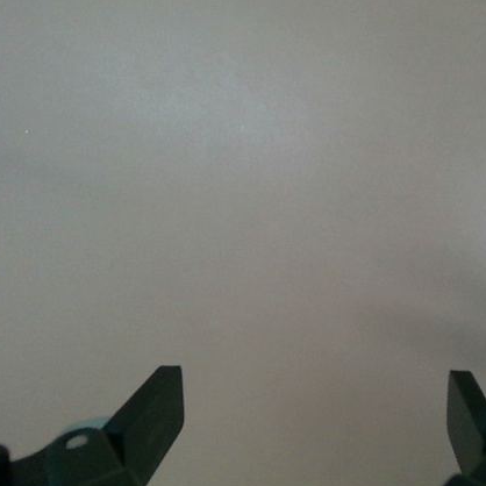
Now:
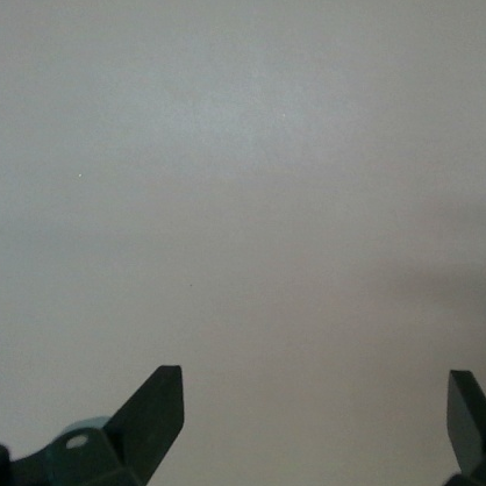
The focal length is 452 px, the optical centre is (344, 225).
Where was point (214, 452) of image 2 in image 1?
hidden
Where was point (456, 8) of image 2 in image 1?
[420, 74]
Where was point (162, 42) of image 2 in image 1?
[143, 28]
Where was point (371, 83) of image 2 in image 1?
[330, 119]
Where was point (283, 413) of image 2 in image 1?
hidden
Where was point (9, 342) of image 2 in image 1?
out of view
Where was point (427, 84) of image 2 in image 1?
[379, 133]
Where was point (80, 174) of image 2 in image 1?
[27, 131]
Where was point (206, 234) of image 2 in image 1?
[140, 219]
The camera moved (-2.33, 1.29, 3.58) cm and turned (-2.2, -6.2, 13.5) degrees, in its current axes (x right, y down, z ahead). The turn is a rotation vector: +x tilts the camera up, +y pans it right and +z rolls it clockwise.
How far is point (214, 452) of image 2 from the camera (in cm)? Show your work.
Same point in image 1: hidden, so can't triangulate
Depth by eye ~ 64.2 cm
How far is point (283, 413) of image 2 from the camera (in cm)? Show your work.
Same point in image 1: hidden, so can't triangulate
Depth by eye ~ 62.4 cm
